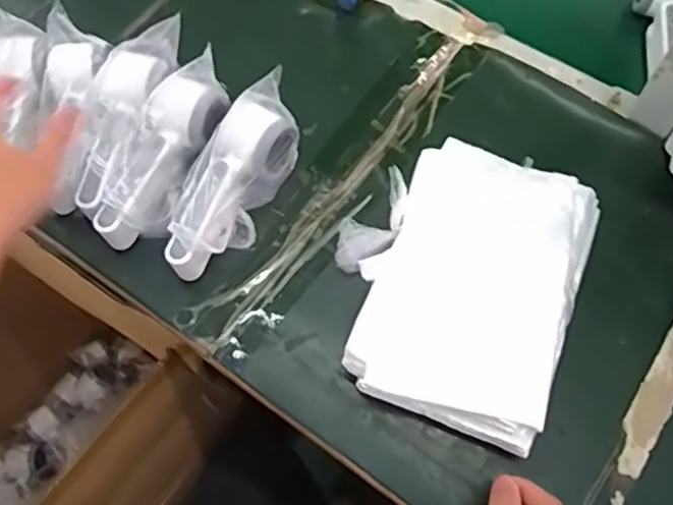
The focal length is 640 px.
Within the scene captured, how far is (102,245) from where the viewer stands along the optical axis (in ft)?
1.88

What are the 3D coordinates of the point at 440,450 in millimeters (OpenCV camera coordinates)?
(79, 151, 485)

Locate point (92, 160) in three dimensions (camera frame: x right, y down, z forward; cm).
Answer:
(-21.0, -7.9, 55.5)

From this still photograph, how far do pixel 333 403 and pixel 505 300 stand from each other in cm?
15.7

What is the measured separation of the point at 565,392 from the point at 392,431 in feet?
0.48

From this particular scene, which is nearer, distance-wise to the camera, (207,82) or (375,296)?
(375,296)

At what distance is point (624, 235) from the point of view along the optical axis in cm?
55.9

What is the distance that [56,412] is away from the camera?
1193mm

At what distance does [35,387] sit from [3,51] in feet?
2.56

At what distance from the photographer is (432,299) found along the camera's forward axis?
0.50 metres

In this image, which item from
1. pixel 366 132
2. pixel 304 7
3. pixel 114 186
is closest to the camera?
pixel 114 186

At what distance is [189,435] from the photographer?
747 mm

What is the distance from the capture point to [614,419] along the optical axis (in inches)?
19.49

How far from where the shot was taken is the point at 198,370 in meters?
0.68

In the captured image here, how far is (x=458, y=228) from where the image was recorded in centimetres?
51.9

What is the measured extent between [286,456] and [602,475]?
0.45 m

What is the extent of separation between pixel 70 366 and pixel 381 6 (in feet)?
2.92

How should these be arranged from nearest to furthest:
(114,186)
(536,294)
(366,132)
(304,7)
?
(536,294), (114,186), (366,132), (304,7)

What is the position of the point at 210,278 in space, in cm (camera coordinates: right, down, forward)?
(-10.9, 2.2, 55.4)

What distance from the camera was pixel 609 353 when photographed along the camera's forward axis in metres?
0.52

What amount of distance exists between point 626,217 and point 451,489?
11.23 inches

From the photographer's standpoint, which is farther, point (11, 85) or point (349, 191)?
point (349, 191)
